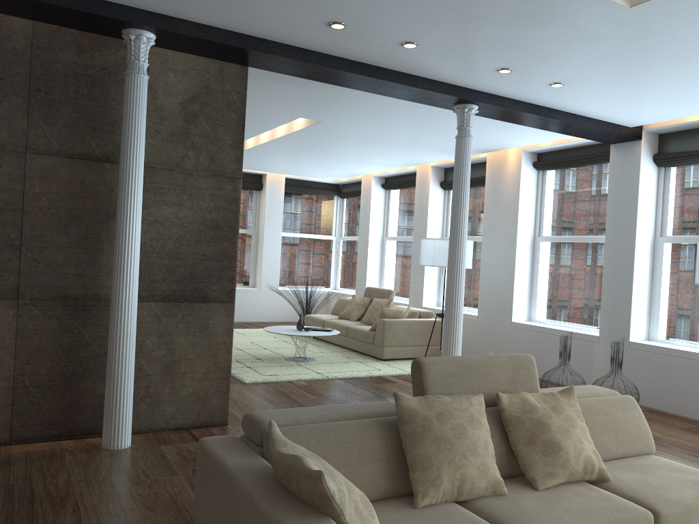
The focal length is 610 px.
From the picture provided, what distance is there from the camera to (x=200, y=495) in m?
2.58

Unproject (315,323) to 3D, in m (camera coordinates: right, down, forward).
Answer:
(-0.58, 1.02, 10.13)

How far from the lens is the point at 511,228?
27.3 ft

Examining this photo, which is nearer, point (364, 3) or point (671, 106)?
point (364, 3)

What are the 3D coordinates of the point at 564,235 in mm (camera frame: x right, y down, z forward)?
(2831, -356, 7982)

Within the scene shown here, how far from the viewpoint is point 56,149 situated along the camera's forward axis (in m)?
4.21

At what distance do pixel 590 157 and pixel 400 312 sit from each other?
10.5 ft

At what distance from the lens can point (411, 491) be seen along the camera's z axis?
266cm

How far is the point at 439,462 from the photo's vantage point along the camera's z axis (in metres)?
2.60

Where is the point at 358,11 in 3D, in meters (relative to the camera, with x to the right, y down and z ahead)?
(0.06, -1.61, 3.89)

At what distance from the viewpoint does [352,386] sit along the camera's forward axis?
262 inches

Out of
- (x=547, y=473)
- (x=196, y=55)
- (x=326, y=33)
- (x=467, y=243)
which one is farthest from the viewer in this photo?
(x=467, y=243)

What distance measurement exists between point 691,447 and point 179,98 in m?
5.03

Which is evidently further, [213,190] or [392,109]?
[392,109]

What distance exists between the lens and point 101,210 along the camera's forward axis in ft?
14.3

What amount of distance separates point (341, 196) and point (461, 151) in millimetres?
7615

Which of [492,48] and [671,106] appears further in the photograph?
[671,106]

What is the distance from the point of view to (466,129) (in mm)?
5625

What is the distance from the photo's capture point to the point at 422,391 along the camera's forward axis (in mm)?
2925

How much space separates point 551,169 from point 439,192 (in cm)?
231

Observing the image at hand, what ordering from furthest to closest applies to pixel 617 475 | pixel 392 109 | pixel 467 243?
pixel 467 243, pixel 392 109, pixel 617 475

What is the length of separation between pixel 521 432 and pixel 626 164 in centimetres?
485

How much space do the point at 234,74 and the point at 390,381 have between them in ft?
12.9
